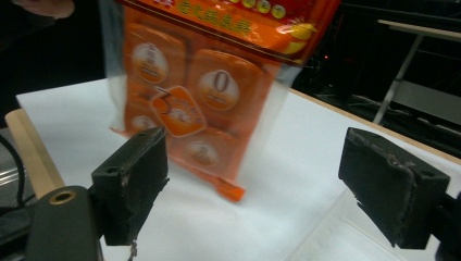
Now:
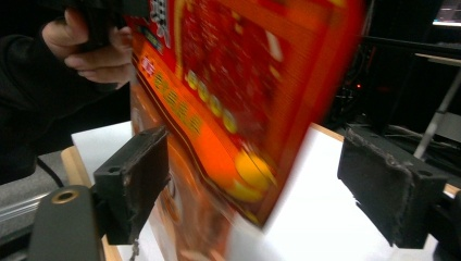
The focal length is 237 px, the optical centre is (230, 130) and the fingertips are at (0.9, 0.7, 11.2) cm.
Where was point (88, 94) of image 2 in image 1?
[18, 27]
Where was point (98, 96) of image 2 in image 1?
[30, 29]
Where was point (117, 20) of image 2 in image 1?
out of view
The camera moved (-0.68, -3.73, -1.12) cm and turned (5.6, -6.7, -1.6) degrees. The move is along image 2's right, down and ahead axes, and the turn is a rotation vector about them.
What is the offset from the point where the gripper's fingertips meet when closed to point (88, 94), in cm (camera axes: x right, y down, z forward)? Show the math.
Match in image 1: (18, 27)
Lens distortion: small
Corrected for the turn = (18, 27) rotated by (-5.6, 6.7, 1.6) degrees = (72, 56)
Disparity in y = 56 − 94 = -38 px
Pixels from centre = 56 − 130 = -74 px
Depth = (focal length × move down − pixels from centre × move ahead) / disparity = (237 × (-3.73) − (-74) × (-1.12)) / (-38) = (-884.01 − 82.88) / (-38) = -966.89 / (-38) = 25.4 cm
Right of the camera = (x − centre x) × depth / focal length = (88 − 230) × 25.4 / 237 = -15.2 cm
Down from the camera = (y − centre y) × depth / focal length = (94 − 130) × 25.4 / 237 = -3.9 cm
From the fingertips = (right, down, depth) − fingertips = (-15.2, -3.9, 25.4) − (0.9, 0.7, 11.2) = (-16.1, -4.6, 14.2) cm
Between the fingers? no
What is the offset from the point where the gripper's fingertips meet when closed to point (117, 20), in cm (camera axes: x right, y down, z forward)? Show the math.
Match in image 1: out of view, so can't triangulate
Depth ≈ 20.5 cm
Right of the camera = (x − centre x) × depth / focal length = (117 − 230) × 20.5 / 237 = -9.8 cm
Down from the camera = (y − centre y) × depth / focal length = (20 − 130) × 20.5 / 237 = -9.5 cm
From the fingertips = (right, down, depth) − fingertips = (-9.8, -9.5, 20.5) − (0.9, 0.7, 11.2) = (-10.7, -10.2, 9.3) cm
Between the fingers? no
